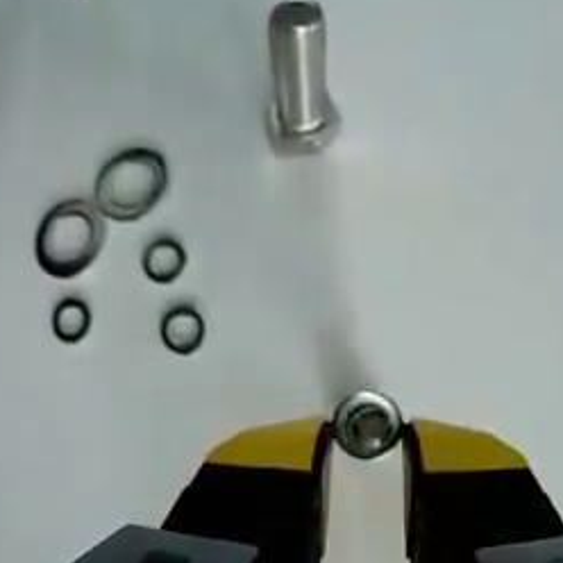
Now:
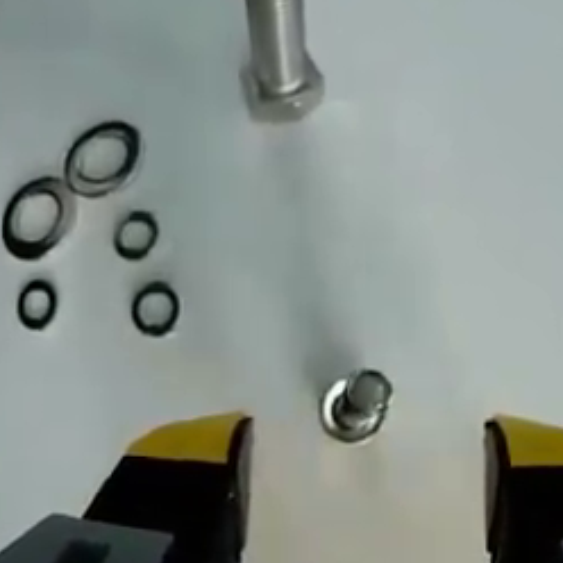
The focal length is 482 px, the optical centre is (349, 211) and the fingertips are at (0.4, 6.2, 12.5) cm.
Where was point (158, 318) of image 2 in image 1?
[185, 338]
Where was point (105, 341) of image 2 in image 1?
[135, 358]
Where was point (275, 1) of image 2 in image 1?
[300, 52]
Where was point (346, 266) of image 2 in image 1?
[360, 296]
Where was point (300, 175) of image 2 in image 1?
[318, 208]
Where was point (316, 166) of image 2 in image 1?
[332, 200]
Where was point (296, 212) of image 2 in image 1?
[314, 242]
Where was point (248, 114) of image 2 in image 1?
[270, 148]
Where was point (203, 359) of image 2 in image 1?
[228, 377]
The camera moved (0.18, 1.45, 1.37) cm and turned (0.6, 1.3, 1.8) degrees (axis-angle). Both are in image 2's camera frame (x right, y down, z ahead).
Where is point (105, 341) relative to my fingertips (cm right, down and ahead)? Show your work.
In image 1: (135, 358)
Lens distortion: too large to triangulate
Depth ≈ 14.1 cm
Right of the camera ≈ -8.1 cm
Down from the camera ≈ 4.3 cm
Offset = (right, down, depth) − fingertips = (-8.1, 4.3, 14.1) − (0.4, 6.2, 12.5) = (-8.5, -1.9, 1.6) cm
If I closed now, would that point be between the fingertips? no
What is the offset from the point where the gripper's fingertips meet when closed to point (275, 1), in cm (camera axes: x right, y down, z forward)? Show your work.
In image 1: (300, 52)
Lens distortion: too large to triangulate
Depth ≈ 14.0 cm
Right of the camera ≈ -2.3 cm
Down from the camera ≈ -6.6 cm
Offset = (right, down, depth) − fingertips = (-2.3, -6.6, 14.0) − (0.4, 6.2, 12.5) = (-2.7, -12.8, 1.5) cm
If I closed now, would that point be between the fingertips? no
